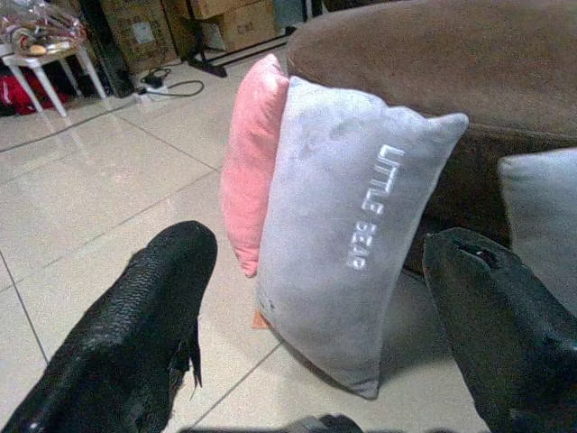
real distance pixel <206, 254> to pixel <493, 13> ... 22.7 inches
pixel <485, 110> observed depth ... 15.5 inches
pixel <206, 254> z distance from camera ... 3.7 inches
